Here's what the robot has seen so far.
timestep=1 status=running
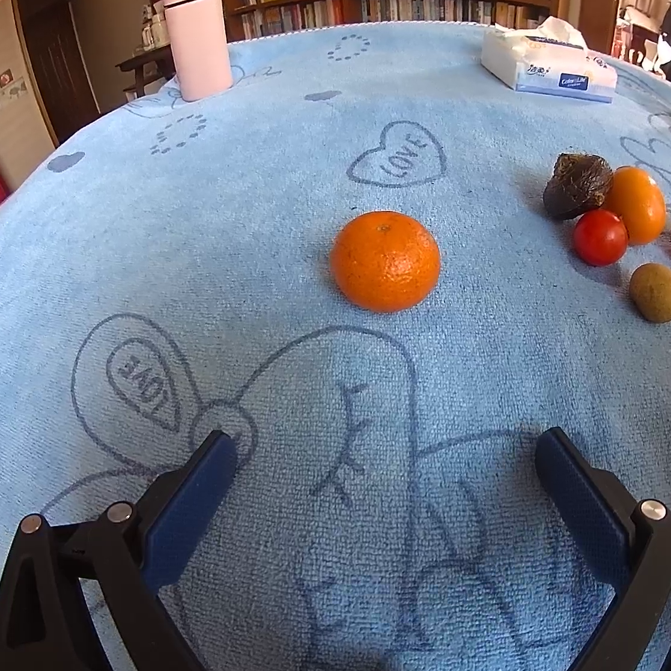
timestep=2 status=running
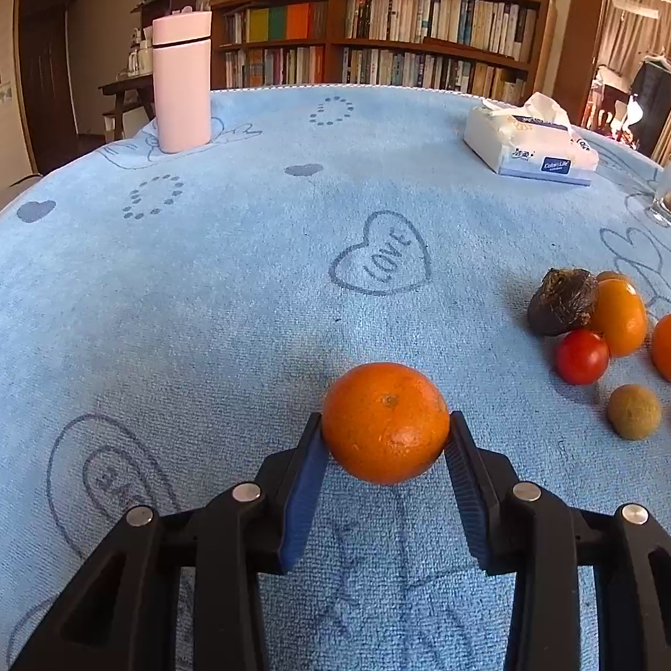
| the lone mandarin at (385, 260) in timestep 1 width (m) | 0.04 |
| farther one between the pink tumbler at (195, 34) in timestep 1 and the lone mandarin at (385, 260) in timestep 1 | pink tumbler |
